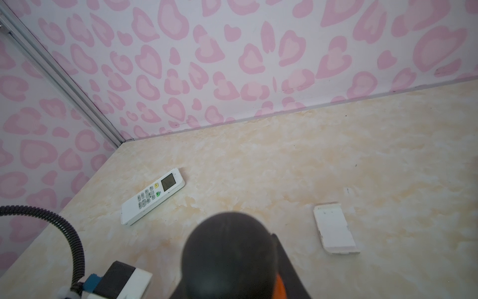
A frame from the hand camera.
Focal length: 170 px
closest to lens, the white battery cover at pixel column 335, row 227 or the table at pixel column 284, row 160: the white battery cover
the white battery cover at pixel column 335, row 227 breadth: 4 centimetres
